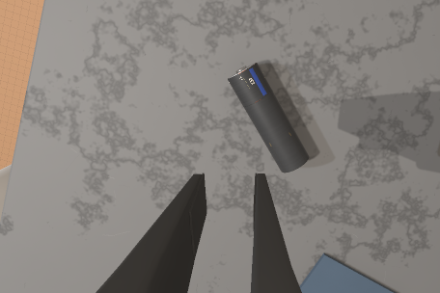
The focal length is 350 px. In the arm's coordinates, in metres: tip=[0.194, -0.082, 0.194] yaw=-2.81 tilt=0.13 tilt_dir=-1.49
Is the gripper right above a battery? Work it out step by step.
Battery: at (268, 118)
Where the gripper would land: (241, 120)
Error right in the image ~ 0.017 m
Error up in the image ~ 0.007 m
Image right, in the arm's axes = (cos(yaw), sin(yaw)) = (cos(-2.81), sin(-2.81)) = (-0.946, -0.326)
Image up, in the arm's axes = (-sin(yaw), cos(yaw)) = (0.326, -0.946)
Move = error right * image right + error up * image up = 0.017 * (-0.946, -0.326) + 0.007 * (0.326, -0.946) = (-0.014, -0.012) m
New position = tip + move = (0.194, -0.082) + (-0.014, -0.012) = (0.180, -0.094) m
Length of the move = sqrt((-0.014)**2 + (-0.012)**2) = 0.018 m
Lined up (within 0.02 m)? 0.018 < 0.02, so yes
